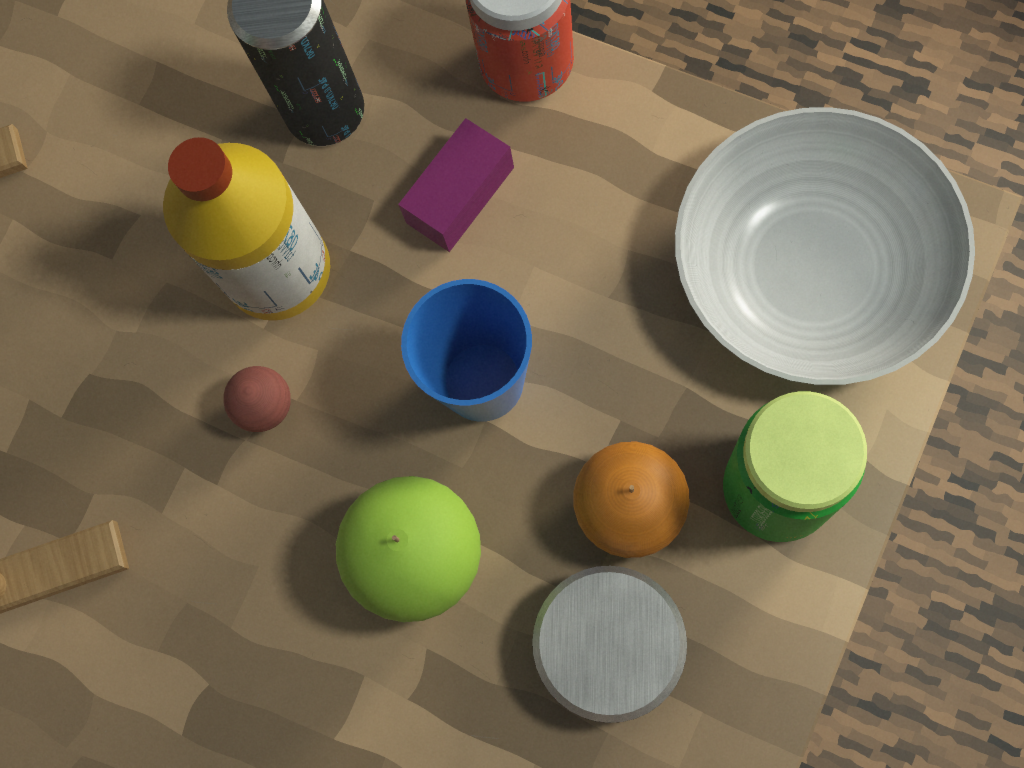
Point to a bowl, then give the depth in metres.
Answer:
(825, 246), 0.781 metres

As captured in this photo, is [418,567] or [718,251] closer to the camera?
[418,567]

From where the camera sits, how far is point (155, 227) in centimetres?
82.4

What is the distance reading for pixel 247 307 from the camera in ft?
2.563

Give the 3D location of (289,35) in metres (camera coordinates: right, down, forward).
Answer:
(-0.122, -0.190, 0.700)

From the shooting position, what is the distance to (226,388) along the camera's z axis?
0.760 metres

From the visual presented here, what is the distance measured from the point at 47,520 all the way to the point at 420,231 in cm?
28.9

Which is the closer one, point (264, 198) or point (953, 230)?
point (264, 198)

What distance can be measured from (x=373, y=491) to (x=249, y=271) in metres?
0.141

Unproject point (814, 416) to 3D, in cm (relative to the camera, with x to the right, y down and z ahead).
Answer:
(15.2, 1.6, 64.2)

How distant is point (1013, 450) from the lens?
1.644 meters

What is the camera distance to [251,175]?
2.243ft

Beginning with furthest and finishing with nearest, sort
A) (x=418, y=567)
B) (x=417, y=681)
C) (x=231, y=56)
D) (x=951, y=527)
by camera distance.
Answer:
(x=951, y=527) > (x=231, y=56) > (x=417, y=681) > (x=418, y=567)

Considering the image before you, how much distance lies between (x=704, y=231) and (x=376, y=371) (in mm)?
217

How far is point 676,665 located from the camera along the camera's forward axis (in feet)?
2.286

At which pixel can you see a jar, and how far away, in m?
(794,466), 0.637 m

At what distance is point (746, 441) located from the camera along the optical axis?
2.112 ft

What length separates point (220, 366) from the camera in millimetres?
797

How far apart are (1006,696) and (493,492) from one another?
3.494 feet
